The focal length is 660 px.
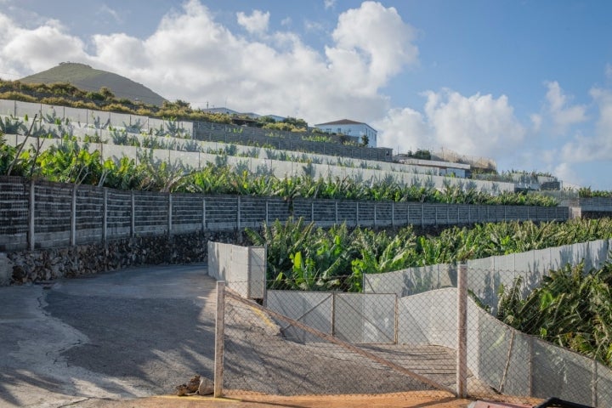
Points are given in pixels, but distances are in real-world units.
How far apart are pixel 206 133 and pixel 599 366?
4922 cm

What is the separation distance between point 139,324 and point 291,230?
9507mm

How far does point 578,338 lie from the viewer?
47.5 feet

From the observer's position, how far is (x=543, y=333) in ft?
47.9

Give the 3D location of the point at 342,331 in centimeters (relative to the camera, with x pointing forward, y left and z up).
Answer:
(1284, -70, -248)

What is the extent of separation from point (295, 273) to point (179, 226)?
8.39 meters

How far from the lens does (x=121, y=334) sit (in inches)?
406

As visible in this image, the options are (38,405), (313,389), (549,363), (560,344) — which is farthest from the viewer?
(560,344)

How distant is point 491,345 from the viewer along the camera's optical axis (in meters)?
10.6

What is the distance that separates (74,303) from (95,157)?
9.58 metres

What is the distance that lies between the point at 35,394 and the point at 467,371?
690cm

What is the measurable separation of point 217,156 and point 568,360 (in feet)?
95.0

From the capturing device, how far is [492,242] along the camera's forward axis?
2791 cm

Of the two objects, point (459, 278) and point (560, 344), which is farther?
point (560, 344)

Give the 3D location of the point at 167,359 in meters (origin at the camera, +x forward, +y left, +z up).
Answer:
(9.20, 1.93, -2.16)

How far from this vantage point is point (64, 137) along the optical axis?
3344 cm

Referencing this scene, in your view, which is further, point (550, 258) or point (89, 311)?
point (550, 258)

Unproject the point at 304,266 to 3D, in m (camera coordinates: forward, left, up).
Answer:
(17.27, 0.03, -1.63)

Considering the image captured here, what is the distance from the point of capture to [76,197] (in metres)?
17.5

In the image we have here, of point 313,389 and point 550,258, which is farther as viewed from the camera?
point 550,258

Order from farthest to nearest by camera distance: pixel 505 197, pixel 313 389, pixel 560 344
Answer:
1. pixel 505 197
2. pixel 560 344
3. pixel 313 389

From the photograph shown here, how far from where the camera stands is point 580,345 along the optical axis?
566 inches

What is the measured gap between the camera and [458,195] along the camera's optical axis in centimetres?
5019
